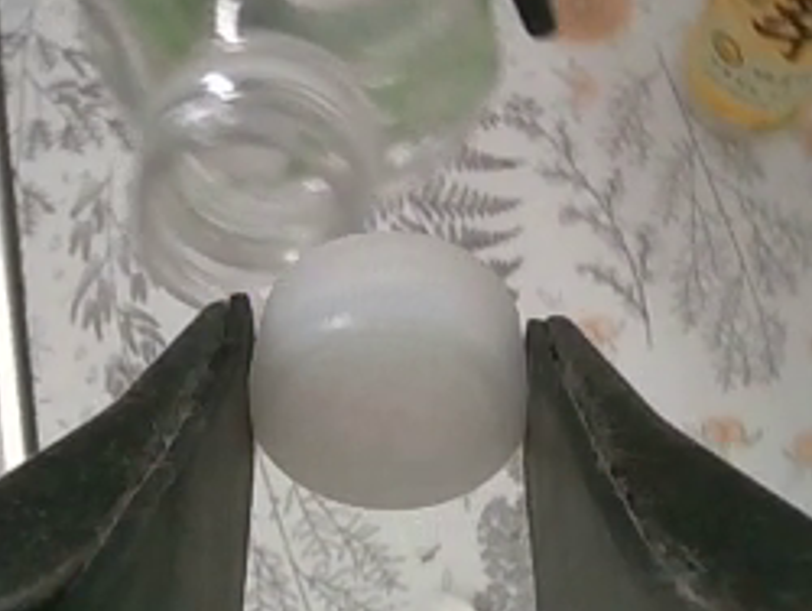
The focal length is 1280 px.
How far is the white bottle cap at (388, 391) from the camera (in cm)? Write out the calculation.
True size ≈ 3.1 cm
Opposite edges: (388, 235), (388, 508)
Apparent size = 508 - 235 = 273 px
Distance from the camera = focal length × true size / apparent size = 1280 × 3.1 / 273 = 14.5 cm
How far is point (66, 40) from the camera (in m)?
0.56
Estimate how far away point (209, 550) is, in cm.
10.7
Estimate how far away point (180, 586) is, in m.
0.10
